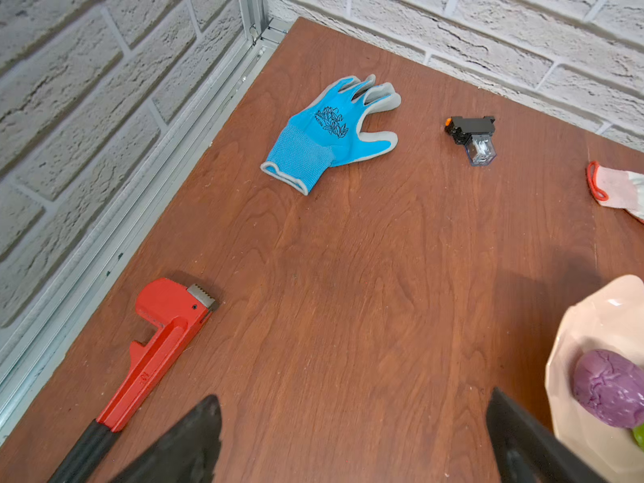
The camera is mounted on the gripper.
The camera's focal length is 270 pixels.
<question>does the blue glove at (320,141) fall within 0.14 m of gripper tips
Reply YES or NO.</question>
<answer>NO</answer>
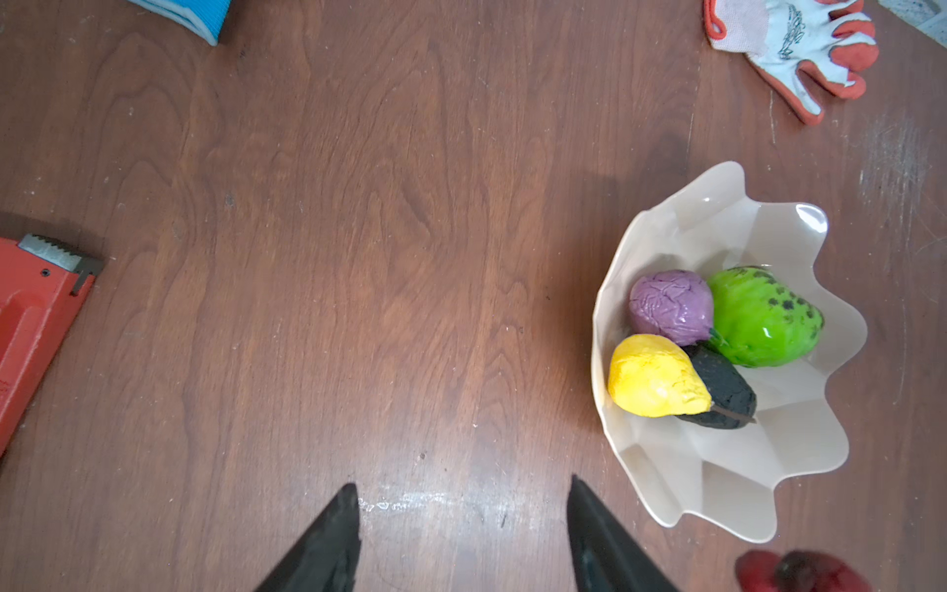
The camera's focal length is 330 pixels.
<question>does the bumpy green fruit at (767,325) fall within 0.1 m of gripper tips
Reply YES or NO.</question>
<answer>NO</answer>
